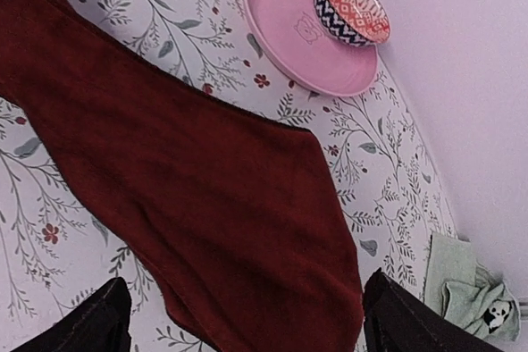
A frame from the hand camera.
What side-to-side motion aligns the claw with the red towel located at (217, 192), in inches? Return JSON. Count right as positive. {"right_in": -0.8}
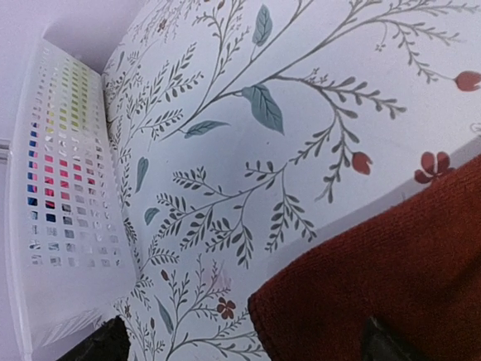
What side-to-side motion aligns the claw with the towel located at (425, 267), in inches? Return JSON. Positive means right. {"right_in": 2.5}
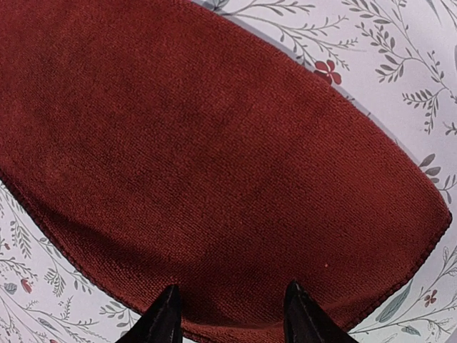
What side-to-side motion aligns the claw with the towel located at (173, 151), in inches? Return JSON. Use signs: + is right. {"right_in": -1.0}
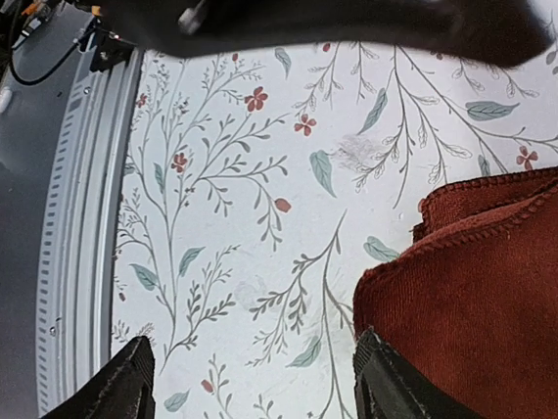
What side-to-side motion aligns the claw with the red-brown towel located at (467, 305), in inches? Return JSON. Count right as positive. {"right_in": 4.1}
